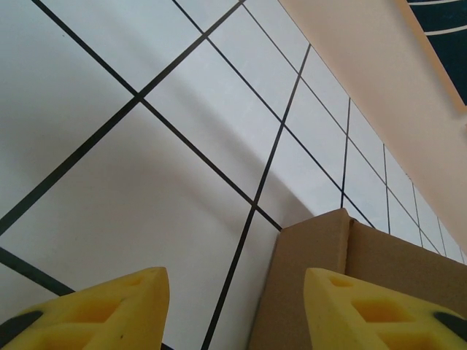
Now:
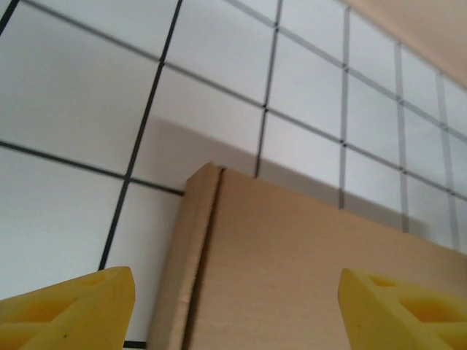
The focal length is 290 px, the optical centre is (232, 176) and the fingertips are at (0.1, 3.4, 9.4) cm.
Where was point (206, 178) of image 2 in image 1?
[340, 222]
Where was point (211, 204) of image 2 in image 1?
[346, 249]
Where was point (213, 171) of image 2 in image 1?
[346, 218]
